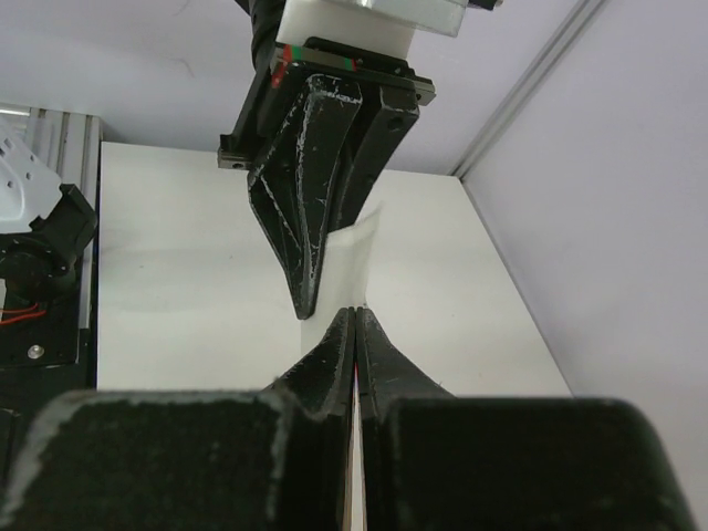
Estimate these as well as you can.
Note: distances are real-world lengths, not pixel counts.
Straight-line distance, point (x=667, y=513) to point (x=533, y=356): 79.0 cm.
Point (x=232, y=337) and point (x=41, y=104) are 46.5 cm apart.
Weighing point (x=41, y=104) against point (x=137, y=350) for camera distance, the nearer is point (x=137, y=350).
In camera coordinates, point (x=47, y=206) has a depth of 39.1 cm.
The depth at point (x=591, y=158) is 72.9 cm.
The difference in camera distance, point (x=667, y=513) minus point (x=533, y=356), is -72.4 cm.
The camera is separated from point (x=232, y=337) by 55.7 cm.
